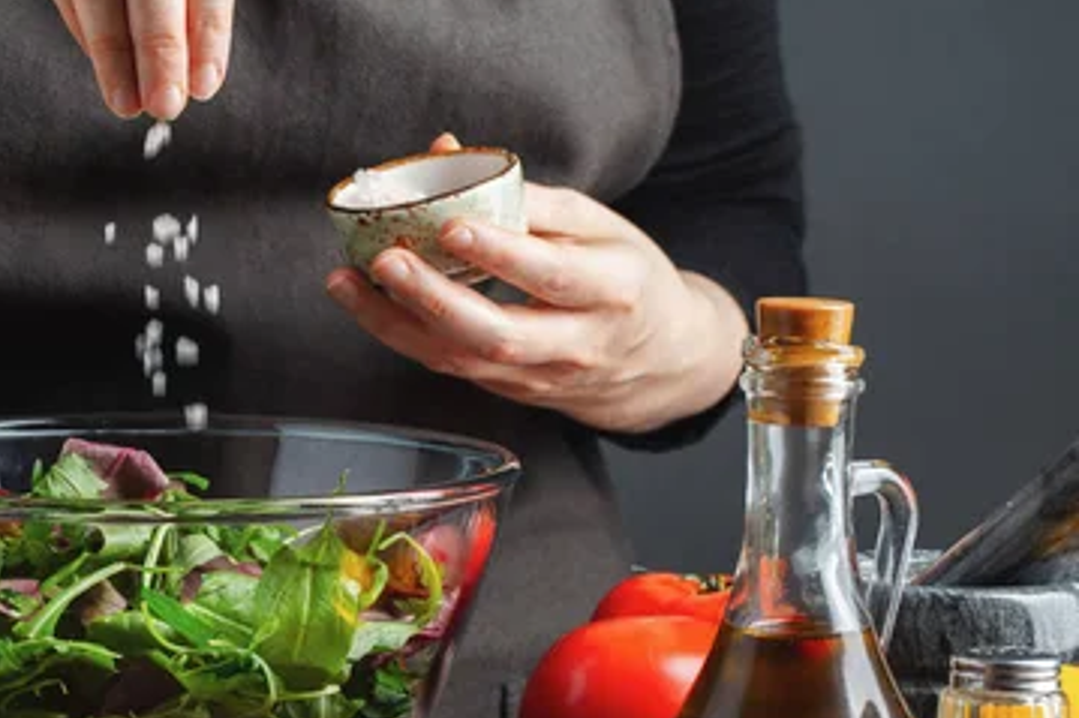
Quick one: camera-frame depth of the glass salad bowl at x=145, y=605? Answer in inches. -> 46.1
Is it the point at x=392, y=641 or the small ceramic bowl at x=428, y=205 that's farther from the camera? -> small ceramic bowl at x=428, y=205
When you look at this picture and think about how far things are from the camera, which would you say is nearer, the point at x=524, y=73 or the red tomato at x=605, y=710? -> red tomato at x=605, y=710
